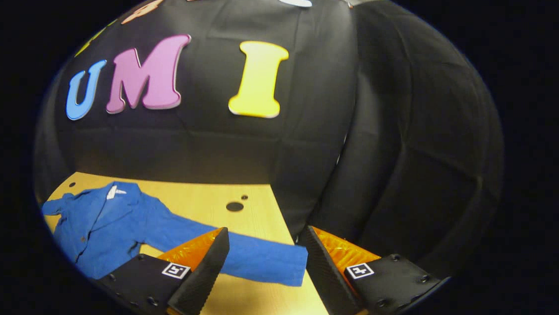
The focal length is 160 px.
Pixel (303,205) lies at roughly 77.1 centimetres from the camera.
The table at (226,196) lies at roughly 52.5 centimetres from the camera.
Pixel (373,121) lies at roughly 56.8 centimetres from the camera.
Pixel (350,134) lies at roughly 65.1 centimetres from the camera.
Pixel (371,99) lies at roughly 55.6 centimetres from the camera.
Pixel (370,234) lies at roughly 51.6 centimetres from the camera.
